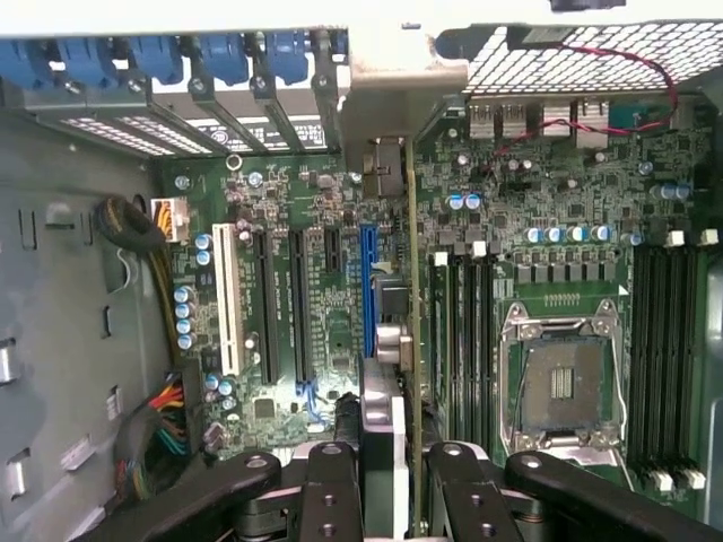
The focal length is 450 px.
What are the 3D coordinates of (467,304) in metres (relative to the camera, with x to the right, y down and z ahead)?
(0.063, 0.017, 0.263)

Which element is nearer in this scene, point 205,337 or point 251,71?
point 251,71

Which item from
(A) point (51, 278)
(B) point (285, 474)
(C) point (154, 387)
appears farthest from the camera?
(C) point (154, 387)

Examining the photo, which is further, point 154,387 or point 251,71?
point 154,387

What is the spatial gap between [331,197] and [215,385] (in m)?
0.13

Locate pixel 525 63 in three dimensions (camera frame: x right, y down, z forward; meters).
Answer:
(0.066, -0.085, 0.176)

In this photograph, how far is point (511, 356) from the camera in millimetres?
269

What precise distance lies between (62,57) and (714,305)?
34.2 cm

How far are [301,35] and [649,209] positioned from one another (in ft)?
0.76

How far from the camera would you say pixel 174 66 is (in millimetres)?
135

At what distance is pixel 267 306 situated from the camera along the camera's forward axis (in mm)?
255

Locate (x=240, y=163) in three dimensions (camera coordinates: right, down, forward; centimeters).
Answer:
(-6.8, -6.4, 25.2)

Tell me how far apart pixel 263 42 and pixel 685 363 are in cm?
29.3

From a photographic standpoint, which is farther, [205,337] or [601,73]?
[205,337]

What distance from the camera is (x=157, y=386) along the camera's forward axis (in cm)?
24.7

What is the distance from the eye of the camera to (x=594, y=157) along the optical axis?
0.839ft

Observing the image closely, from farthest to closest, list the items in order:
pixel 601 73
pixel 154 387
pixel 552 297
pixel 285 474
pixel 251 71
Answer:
pixel 552 297, pixel 154 387, pixel 601 73, pixel 251 71, pixel 285 474

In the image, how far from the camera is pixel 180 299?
0.25 m

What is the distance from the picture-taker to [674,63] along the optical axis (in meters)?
0.18

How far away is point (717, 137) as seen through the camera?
0.845 ft

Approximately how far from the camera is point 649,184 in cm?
26.2

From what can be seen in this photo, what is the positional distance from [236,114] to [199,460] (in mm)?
186

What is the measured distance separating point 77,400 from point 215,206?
0.12 metres
